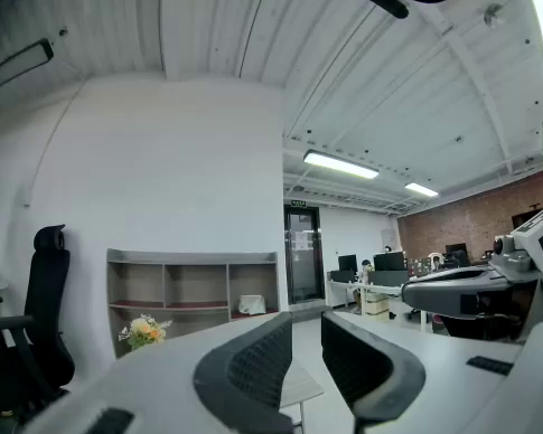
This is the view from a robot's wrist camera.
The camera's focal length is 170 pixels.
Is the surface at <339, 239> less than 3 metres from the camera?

no

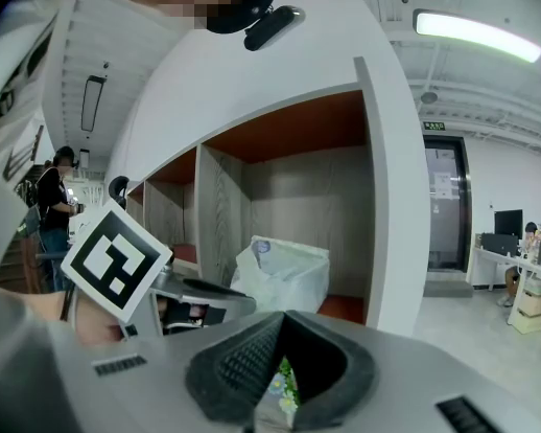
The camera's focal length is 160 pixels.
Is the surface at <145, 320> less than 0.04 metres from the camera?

no

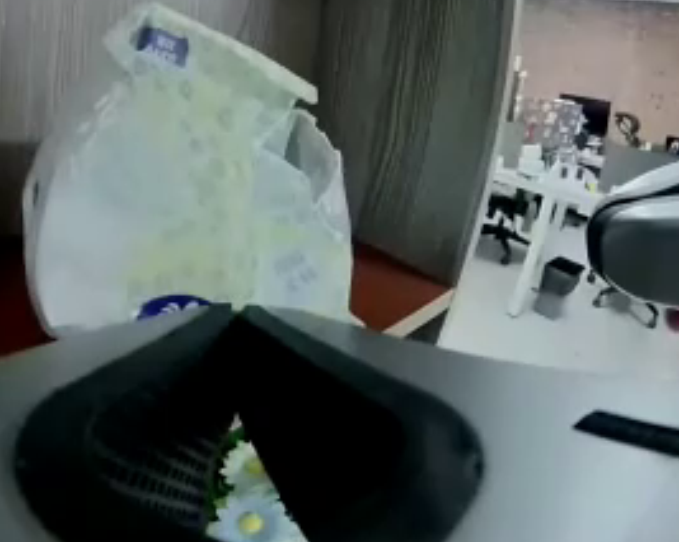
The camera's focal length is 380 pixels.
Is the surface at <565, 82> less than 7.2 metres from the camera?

yes

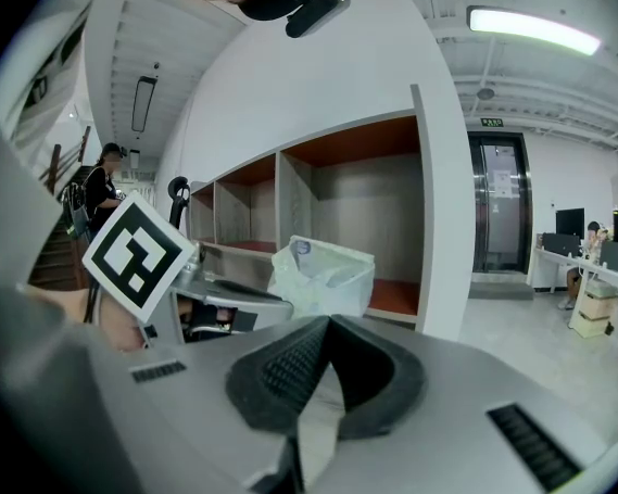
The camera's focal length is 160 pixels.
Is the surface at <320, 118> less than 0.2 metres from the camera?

no

